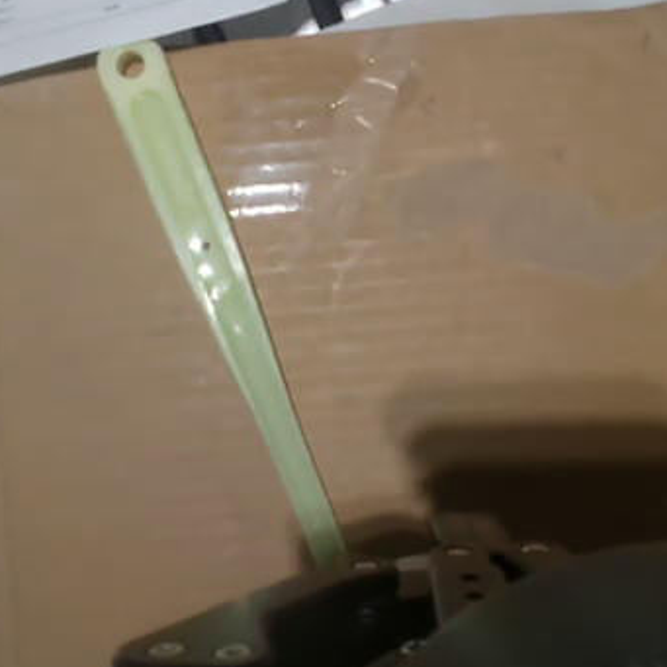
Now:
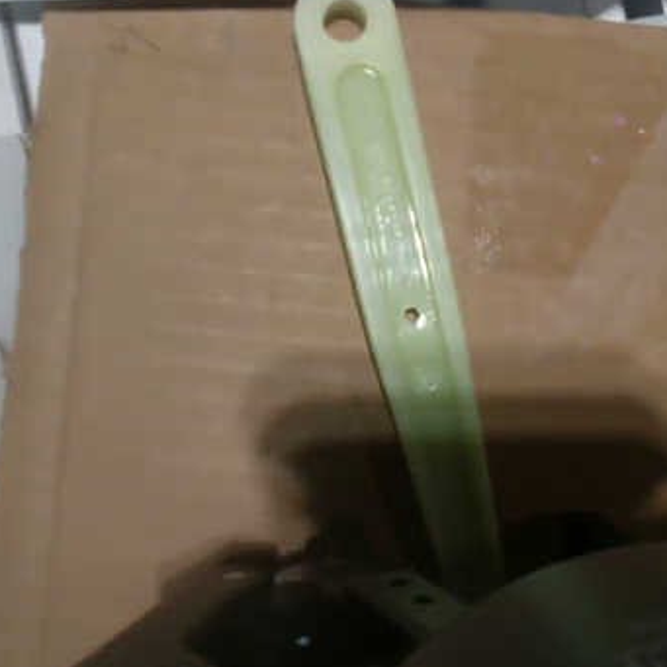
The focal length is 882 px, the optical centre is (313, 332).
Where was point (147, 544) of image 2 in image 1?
[62, 428]
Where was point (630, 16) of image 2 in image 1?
[321, 27]
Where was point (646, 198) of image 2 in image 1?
[342, 147]
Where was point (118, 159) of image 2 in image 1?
[1, 185]
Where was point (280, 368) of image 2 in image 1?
[127, 301]
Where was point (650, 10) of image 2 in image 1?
[334, 20]
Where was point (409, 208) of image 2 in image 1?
[192, 178]
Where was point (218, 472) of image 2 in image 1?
[98, 374]
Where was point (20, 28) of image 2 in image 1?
out of view
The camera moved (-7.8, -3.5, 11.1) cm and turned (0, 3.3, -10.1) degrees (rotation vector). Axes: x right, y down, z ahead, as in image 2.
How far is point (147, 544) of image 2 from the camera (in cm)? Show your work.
In image 1: (62, 428)
Lens distortion: small
With the camera's turn undone = (62, 428) rotated by (0, -3.3, 10.1) degrees = (-7, 379)
Shift in y = 379 - 544 = -165 px
Pixels from centre = 379 - 332 = 47 px
Depth = (focal length * move down - pixels from centre * move ahead) / shift = (882 * (-3.5) - 47 * 11.1) / (-165) = (-3087 - 521.7) / (-165) = -3608.7 / (-165) = 21.9 cm
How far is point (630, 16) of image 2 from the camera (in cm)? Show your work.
In image 1: (321, 27)
Lens distortion: small
With the camera's turn undone = (321, 27) rotated by (0, -3.3, 10.1) degrees = (324, 29)
Shift in x = 324 - 630 = -306 px
Pixels from centre = 324 - 313 = 11 px
Depth = (focal length * move right - pixels from centre * move ahead) / shift = (882 * (-7.8) - 11 * 11.1) / (-306) = (-6879.6 - 122.1) / (-306) = -7001.7 / (-306) = 22.9 cm
